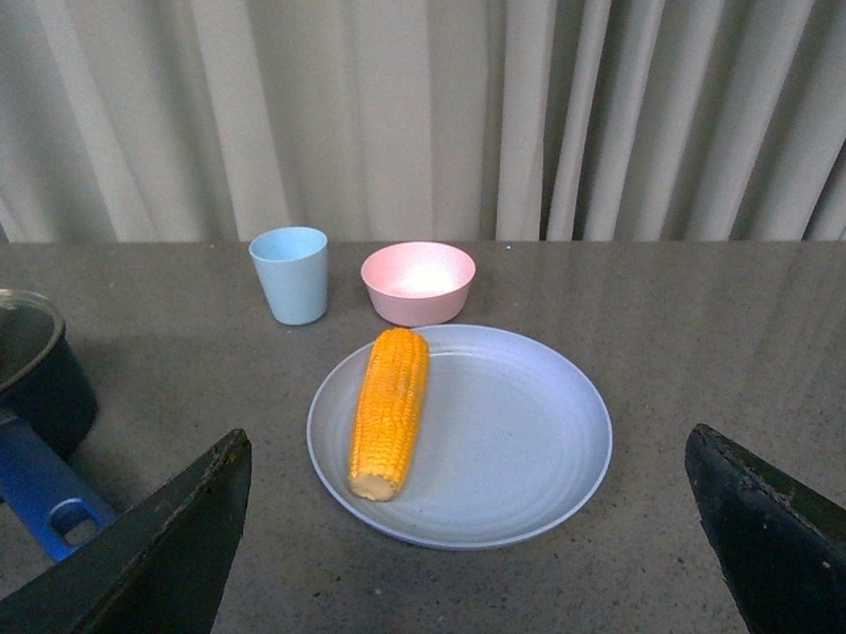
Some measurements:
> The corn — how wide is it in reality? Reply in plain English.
About 0.046 m, judging by the image.
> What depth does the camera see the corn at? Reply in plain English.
About 0.374 m.
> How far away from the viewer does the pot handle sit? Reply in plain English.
0.261 m from the camera.
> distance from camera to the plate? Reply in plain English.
The depth is 0.393 m.
